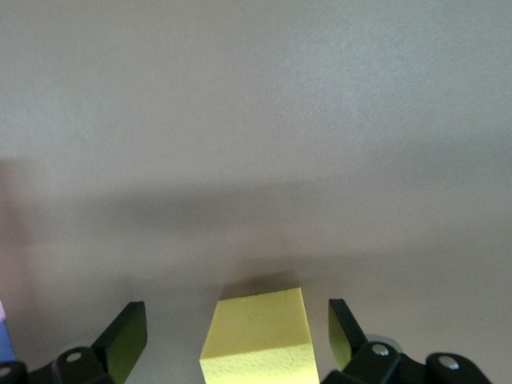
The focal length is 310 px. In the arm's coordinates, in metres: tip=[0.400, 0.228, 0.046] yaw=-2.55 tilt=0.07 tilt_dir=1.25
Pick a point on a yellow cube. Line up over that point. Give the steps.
Yellow cube: pixel (258, 336)
Going straight down, the gripper lands at: (246, 266)
Error right in the picture ≈ 0.010 m
Error up in the picture ≈ -0.023 m
Picture right, in the arm's axes = (cos(yaw), sin(yaw)) = (cos(-2.55), sin(-2.55)) = (-0.830, -0.558)
Picture up, in the arm's axes = (-sin(yaw), cos(yaw)) = (0.558, -0.830)
Move = error right × picture right + error up × picture up = 0.010 × (-0.830, -0.558) + (-0.023) × (0.558, -0.830) = (-0.021, 0.014) m
Target = tip + move = (0.400, 0.228) + (-0.021, 0.014) = (0.379, 0.242) m
Length of the move = √((-0.021)² + 0.014²) = 0.025 m
Lined up already (within 0.02 m)? 0.025 ≥ 0.02, so no
